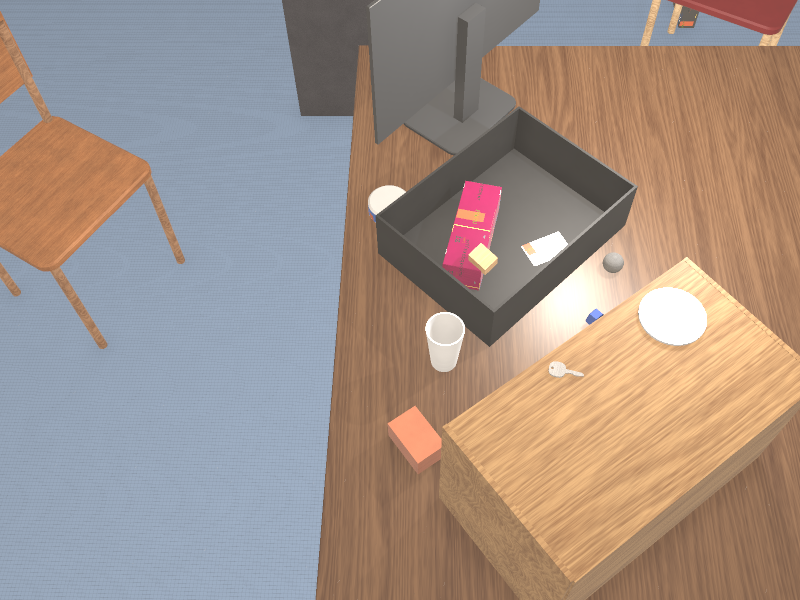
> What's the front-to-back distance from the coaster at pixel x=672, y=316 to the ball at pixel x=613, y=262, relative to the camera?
0.36 m
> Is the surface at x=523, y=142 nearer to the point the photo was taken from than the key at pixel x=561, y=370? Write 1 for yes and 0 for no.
0
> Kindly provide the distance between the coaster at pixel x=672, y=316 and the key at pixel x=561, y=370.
0.19 m
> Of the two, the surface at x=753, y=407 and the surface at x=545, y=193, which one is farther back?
the surface at x=545, y=193
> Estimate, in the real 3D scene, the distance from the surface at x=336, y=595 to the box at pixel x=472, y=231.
0.70 m
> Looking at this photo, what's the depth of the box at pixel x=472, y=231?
1.63 m
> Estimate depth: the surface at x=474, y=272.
1.59 m
